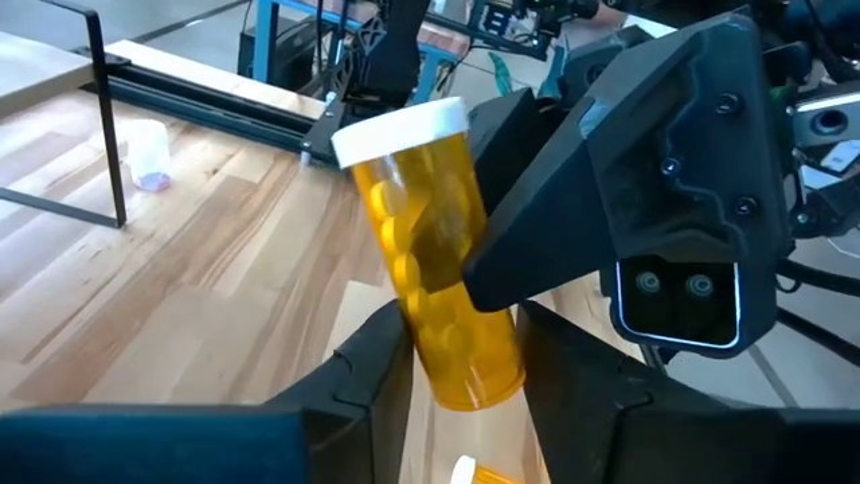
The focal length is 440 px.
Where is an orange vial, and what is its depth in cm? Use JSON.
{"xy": [401, 149], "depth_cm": 8.3}
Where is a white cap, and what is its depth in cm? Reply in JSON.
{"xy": [417, 125], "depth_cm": 8.3}
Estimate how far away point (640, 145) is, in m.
0.10
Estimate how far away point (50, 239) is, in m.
0.36
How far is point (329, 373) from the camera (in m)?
0.07
